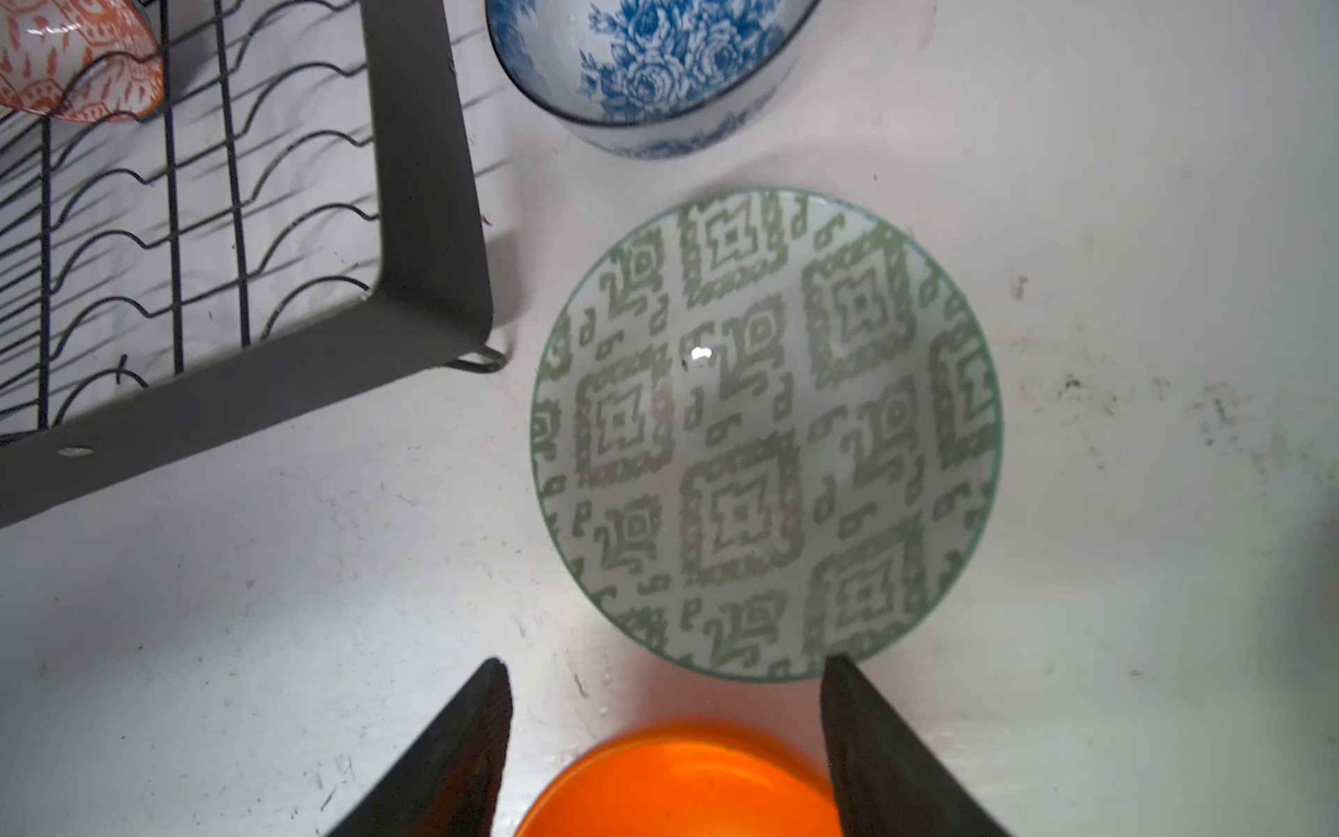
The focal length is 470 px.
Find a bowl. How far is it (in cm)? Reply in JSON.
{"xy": [769, 420], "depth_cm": 17.2}
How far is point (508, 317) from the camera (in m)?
0.204
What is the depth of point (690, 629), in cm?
12.6
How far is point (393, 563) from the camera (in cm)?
20.2
